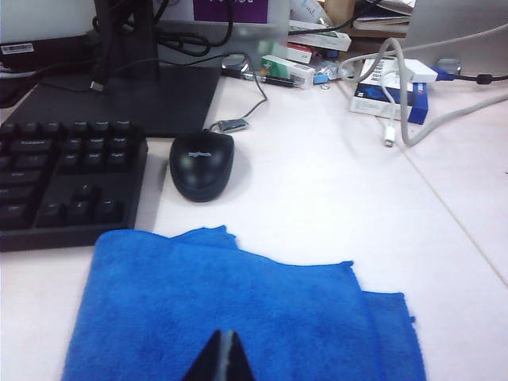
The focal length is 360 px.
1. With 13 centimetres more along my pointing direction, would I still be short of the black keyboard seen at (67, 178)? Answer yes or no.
Yes.
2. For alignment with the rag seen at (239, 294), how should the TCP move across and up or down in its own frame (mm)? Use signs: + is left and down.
5, 82
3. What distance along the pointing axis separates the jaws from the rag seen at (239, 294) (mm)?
96
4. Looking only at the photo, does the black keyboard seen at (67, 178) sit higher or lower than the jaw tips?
Higher.
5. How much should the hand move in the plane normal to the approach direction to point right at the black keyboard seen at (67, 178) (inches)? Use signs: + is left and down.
6.0, 2.2
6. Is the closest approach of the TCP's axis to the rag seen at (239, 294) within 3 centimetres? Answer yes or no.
No.
